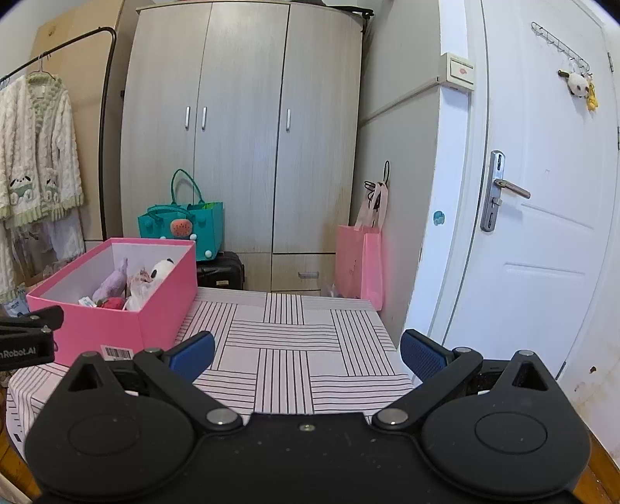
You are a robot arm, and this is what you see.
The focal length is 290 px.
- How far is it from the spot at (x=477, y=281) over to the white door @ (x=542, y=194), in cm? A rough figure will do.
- 36 centimeters.
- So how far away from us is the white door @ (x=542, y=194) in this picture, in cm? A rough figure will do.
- 65 centimeters.
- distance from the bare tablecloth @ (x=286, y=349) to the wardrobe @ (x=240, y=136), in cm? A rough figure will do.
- 98 centimeters.
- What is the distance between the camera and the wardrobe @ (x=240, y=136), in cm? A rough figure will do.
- 110 centimeters.
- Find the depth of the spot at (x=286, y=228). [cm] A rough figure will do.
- 129 centimeters.
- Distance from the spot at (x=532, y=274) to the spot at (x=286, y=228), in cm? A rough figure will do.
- 101 centimeters.
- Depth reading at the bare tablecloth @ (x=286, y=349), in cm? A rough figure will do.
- 44 centimeters.
